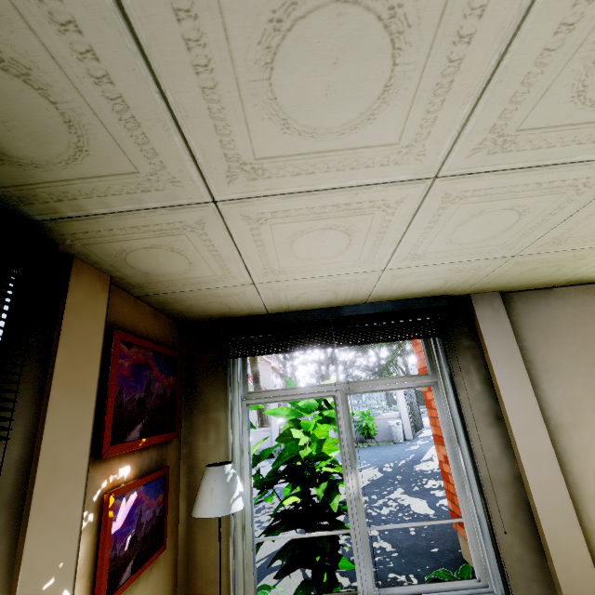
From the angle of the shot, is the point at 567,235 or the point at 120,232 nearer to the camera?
the point at 120,232

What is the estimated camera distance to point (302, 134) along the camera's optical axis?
41.5 inches

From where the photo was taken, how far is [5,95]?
2.74 feet

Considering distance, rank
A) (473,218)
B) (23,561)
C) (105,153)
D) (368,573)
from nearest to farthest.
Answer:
1. (105,153)
2. (23,561)
3. (473,218)
4. (368,573)

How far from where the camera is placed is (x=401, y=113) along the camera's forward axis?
101 cm

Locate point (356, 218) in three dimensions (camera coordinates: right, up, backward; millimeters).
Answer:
(314, 422, -1580)

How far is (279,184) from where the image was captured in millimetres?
1282

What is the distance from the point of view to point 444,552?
14.3 feet

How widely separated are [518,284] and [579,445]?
4.98 feet

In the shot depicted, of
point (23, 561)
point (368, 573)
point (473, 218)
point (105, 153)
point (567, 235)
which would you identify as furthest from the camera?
point (368, 573)

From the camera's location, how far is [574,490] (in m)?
2.55

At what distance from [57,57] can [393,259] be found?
1.92 m

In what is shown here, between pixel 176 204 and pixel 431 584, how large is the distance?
11.1ft

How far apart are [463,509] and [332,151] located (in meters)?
3.08

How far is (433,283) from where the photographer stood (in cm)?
267

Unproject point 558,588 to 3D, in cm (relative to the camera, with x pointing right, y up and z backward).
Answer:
(204, -228, -232)

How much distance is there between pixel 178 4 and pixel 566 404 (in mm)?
3859

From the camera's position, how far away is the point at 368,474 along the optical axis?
9.08 metres

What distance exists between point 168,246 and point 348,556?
5.31 metres

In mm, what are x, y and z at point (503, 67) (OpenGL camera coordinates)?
(622, 695, -899)

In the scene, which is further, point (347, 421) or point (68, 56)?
point (347, 421)

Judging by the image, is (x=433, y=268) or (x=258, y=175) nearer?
(x=258, y=175)

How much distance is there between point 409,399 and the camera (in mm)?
16312
